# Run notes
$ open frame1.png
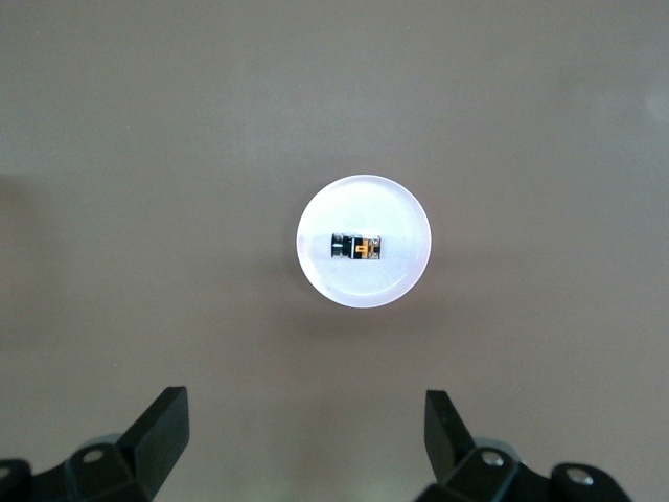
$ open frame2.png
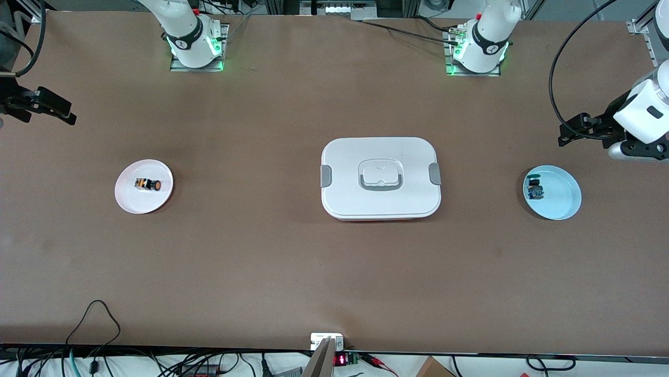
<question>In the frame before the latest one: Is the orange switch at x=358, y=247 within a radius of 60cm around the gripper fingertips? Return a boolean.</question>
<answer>True</answer>
